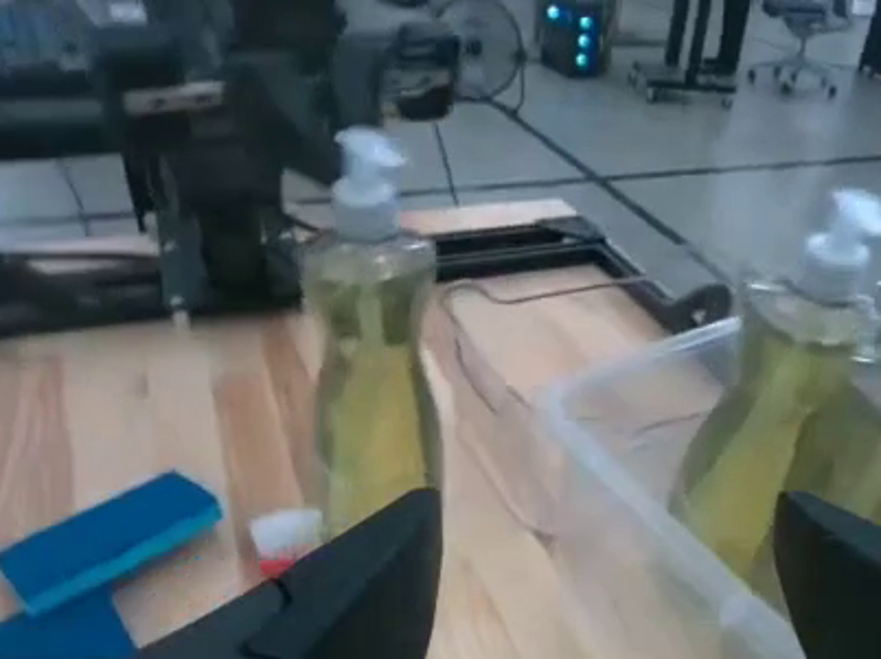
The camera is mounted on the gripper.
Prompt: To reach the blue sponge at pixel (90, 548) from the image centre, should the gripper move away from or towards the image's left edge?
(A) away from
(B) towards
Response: (B) towards

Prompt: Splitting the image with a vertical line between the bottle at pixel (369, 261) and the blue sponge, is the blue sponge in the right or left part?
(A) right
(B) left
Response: (B) left

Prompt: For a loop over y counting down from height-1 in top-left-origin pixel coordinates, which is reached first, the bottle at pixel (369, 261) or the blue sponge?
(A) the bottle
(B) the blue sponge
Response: (B) the blue sponge

